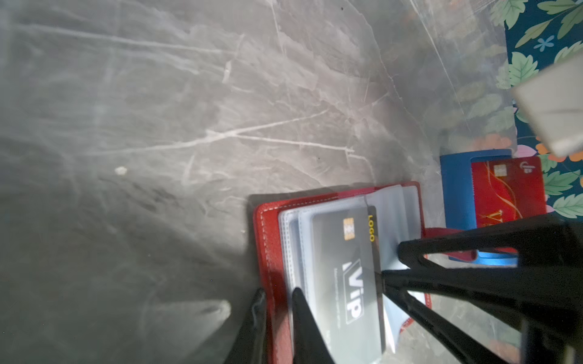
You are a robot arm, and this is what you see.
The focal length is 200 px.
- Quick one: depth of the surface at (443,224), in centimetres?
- It's roughly 20.1 cm from the lens.
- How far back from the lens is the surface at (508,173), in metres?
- Roughly 0.197 m from the viewpoint.
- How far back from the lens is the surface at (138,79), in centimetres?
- The surface at (138,79) sits about 7.3 cm away.
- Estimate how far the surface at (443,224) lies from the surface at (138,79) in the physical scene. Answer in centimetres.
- That's roughly 25.7 cm.
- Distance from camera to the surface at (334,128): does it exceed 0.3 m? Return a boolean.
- False
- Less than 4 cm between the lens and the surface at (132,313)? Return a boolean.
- False
